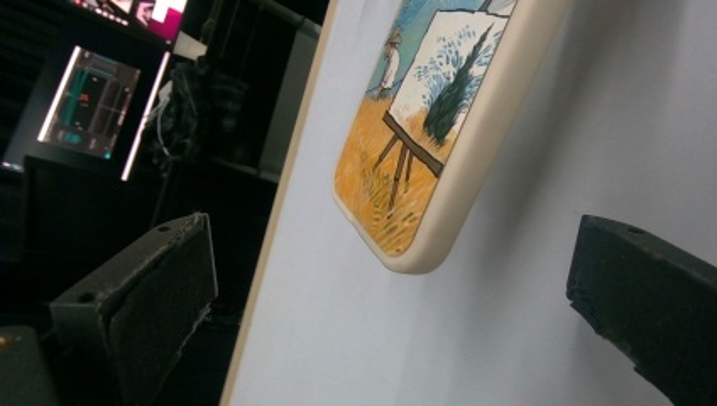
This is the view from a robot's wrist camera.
distance camera to the lit screen at (83, 102) - 130.7 cm.
range to the spot at (421, 41) - 12.6 cm.
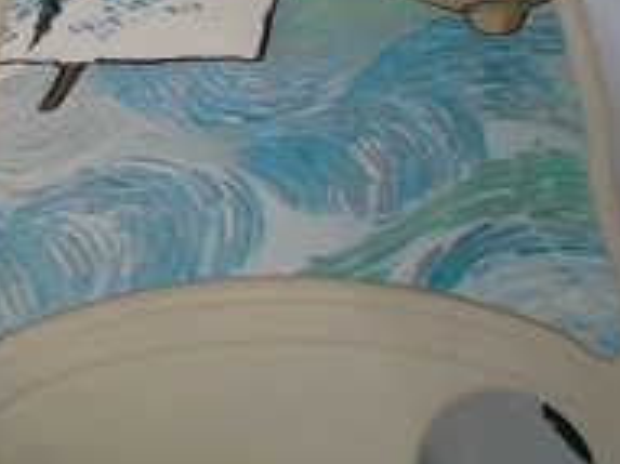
distance camera to the spot at (462, 264) - 7.1 cm.
range to the case at (277, 335) - 6.7 cm.
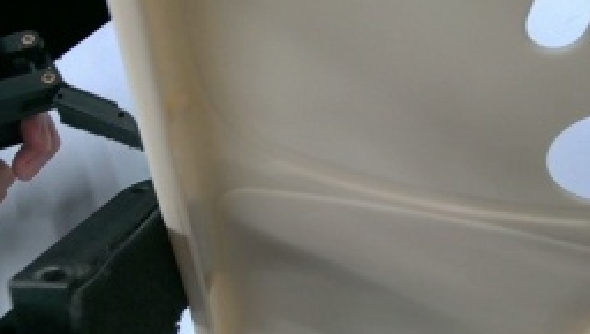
distance camera to the cream soft-plastic phone case at (429, 167) - 7.1 cm.
range to the spot at (563, 259) - 7.6 cm.
